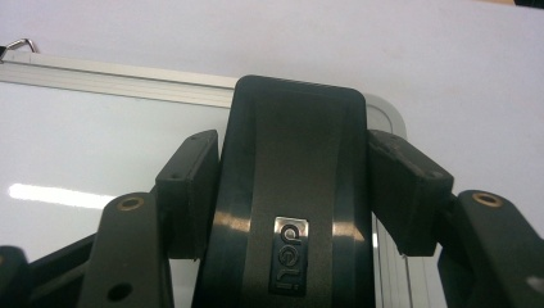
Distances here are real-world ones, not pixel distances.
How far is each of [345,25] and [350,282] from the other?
16.3cm

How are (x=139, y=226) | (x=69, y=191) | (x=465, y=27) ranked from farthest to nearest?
(x=465, y=27)
(x=69, y=191)
(x=139, y=226)

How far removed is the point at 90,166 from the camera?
118 millimetres

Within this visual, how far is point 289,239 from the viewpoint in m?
0.076

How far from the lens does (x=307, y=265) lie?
0.240 feet

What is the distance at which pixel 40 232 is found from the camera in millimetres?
106

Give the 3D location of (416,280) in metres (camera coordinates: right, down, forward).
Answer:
(0.057, 0.050, 0.108)

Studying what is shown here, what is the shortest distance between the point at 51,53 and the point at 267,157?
0.477ft

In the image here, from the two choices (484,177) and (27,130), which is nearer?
(27,130)

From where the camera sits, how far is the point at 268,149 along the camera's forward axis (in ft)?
0.281

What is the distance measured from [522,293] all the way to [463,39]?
19.6 centimetres

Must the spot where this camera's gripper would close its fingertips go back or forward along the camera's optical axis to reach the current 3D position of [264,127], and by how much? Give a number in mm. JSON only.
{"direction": "back", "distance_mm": 25}

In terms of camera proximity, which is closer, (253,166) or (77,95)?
(253,166)

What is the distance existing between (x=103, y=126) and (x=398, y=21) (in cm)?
19.1

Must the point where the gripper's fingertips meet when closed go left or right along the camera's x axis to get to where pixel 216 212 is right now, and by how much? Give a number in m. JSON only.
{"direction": "left", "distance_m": 0.025}

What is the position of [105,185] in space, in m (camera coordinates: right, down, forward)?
(-0.069, 0.013, 0.116)

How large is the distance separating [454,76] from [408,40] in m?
0.037

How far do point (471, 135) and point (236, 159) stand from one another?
0.139 metres

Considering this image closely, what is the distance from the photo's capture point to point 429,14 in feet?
0.638

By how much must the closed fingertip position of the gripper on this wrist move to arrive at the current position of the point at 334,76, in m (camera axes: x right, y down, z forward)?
(0.028, -0.052, 0.050)

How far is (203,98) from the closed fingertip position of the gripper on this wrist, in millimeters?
58

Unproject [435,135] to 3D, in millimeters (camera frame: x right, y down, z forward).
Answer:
(89, -10, 151)

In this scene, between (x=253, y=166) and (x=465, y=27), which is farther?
(x=465, y=27)

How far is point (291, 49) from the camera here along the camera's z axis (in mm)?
168

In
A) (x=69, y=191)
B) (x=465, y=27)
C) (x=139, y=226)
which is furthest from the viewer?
(x=465, y=27)

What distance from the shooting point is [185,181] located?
67 mm

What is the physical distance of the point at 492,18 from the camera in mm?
199
